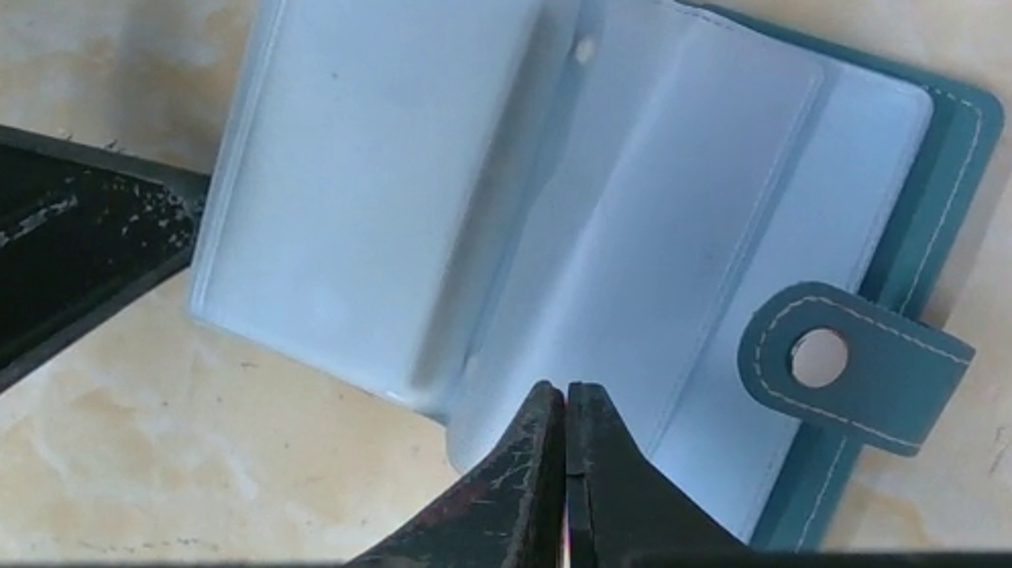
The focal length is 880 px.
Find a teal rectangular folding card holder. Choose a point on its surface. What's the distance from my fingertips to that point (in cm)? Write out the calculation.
Where the fingertips would meet: at (571, 398), depth ≈ 14.9 cm
Teal rectangular folding card holder: at (567, 180), depth ≈ 16.8 cm
Ahead = object depth − fingertip depth = 16.8 − 14.9 = 1.9 cm
Right of the fingertips ≈ -0.1 cm
Down from the fingertips ≈ -3.9 cm
Straight-line distance = √(ahead² + right² + down²) = √(1.9² + (-0.1)² + (-3.9)²) = 4.3 cm
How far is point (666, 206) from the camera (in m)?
0.16
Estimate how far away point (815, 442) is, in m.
0.16
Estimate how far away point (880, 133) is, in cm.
15.1
